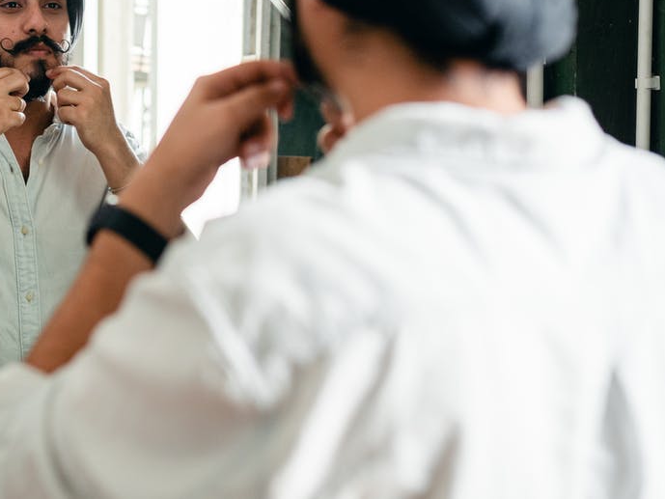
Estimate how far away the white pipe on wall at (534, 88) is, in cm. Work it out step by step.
Edge pixels: (535, 66), (535, 107)
Actual span ≈ 5.5 cm
Span in pixels = 107 - 66 = 41 px
Focal length ≈ 990 px
Depth = focal length × actual span / span in pixels = 990 × 5.5 / 41 = 132.8 cm
